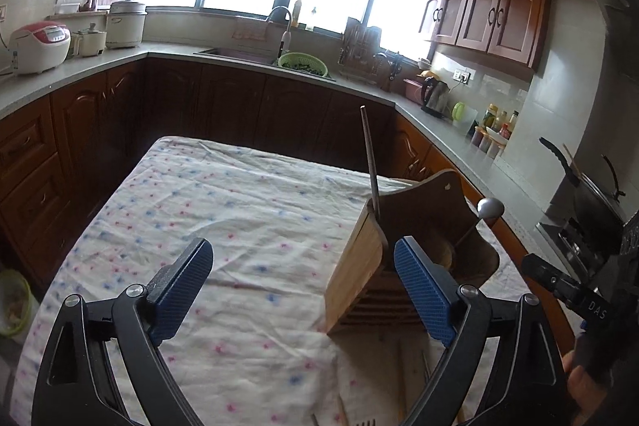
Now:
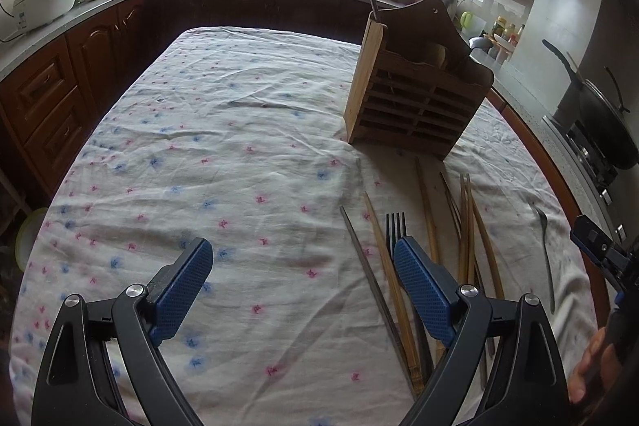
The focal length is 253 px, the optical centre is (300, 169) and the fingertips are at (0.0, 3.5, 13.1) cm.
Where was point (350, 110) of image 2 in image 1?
[332, 299]
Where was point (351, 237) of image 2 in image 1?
out of view
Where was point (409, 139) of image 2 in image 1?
[393, 326]
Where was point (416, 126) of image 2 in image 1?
[402, 319]
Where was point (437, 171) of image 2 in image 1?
[419, 349]
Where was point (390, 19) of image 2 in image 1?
[393, 203]
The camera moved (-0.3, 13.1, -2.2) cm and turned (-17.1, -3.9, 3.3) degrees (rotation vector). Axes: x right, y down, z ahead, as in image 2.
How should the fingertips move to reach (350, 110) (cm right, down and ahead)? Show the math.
Same point in image 1: (332, 299)
Lens distortion: too large to triangulate
Estimated depth ≈ 29.3 cm
Right of the camera ≈ 5.9 cm
Down from the camera ≈ -7.1 cm
From the fingertips = (right, down, depth) − fingertips = (5.9, -7.1, 29.3) − (0.0, 3.5, 13.1) = (5.9, -10.6, 16.2) cm
Between the fingers? no
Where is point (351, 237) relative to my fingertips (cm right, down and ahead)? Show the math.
Same point in image 1: out of view, so can't triangulate
Estimated depth ≈ 20.2 cm
Right of the camera ≈ 4.2 cm
Down from the camera ≈ 5.7 cm
From the fingertips = (right, down, depth) − fingertips = (4.2, 5.7, 20.2) − (0.0, 3.5, 13.1) = (4.2, 2.2, 7.1) cm
Between the fingers? no
